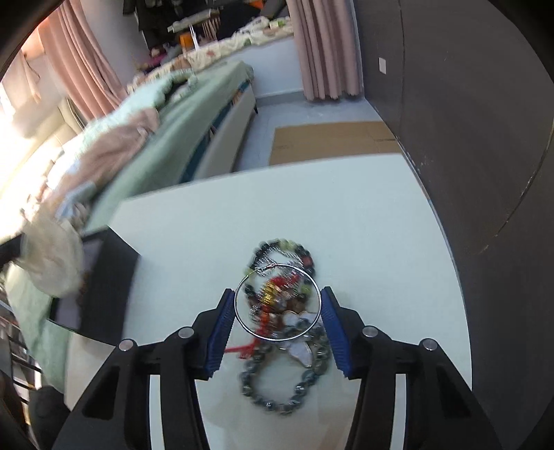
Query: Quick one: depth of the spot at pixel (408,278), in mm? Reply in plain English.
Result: The camera is separated from the spot at pixel (408,278) by 137 mm.
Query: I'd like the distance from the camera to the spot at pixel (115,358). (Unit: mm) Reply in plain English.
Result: The photo places the spot at pixel (115,358) at a depth of 54 mm.
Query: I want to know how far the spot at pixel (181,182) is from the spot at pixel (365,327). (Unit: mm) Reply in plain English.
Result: Between the spot at pixel (181,182) and the spot at pixel (365,327), the distance is 571 mm.
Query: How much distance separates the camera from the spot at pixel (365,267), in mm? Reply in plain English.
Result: Seen from the camera, the spot at pixel (365,267) lies at a depth of 152 mm.
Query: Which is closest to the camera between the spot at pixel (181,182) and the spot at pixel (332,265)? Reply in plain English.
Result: Out of the spot at pixel (181,182) and the spot at pixel (332,265), closest to the camera is the spot at pixel (332,265).
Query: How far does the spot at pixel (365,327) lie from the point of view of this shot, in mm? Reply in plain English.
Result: The camera sees the spot at pixel (365,327) at a depth of 76 mm.
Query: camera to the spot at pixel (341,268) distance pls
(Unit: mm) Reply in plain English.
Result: Relative to the camera, the spot at pixel (341,268) sits at a depth of 158 mm.
